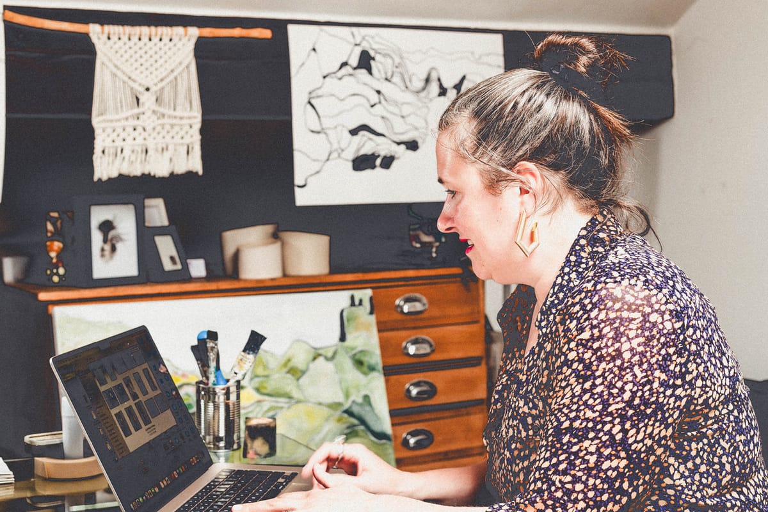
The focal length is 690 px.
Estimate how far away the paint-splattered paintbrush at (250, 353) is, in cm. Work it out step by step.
Edge pixels: (258, 332), (233, 382)
Physical span across the view ≈ 13.7 cm
Span in the image = √((258 − 233)² + (382 − 332)²) = 56 px
Depth = focal length × physical span ÷ span in the image = 690 × 13.7 ÷ 56 = 168.8 cm
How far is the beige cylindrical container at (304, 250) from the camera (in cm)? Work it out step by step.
Edge pixels: (282, 253), (330, 253)
Physical span across the view ≈ 18.7 cm
Span in the image = 330 − 282 = 48 px
Depth = focal length × physical span ÷ span in the image = 690 × 18.7 ÷ 48 = 268.8 cm
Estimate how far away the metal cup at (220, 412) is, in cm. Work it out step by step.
Edge pixels: (217, 385), (217, 452)
Physical span across the view ≈ 15.8 cm
Span in the image = 452 − 385 = 67 px
Depth = focal length × physical span ÷ span in the image = 690 × 15.8 ÷ 67 = 162.7 cm
